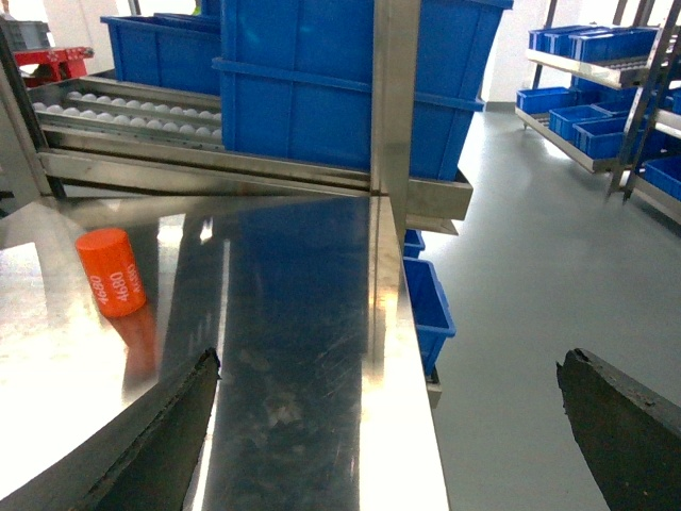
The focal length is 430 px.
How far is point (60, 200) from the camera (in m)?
0.73
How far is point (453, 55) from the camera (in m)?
0.72
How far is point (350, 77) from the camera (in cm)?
74.4
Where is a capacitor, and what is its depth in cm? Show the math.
Pixel: (112, 272)
Endpoints: (97, 228), (127, 316)
Size in the image = √((127 − 97)² + (316 − 228)²) = 93 px
True size ≈ 9.6 cm
Distance from the camera = focal length × true size / size in the image = 430 × 9.6 / 93 = 44.4 cm
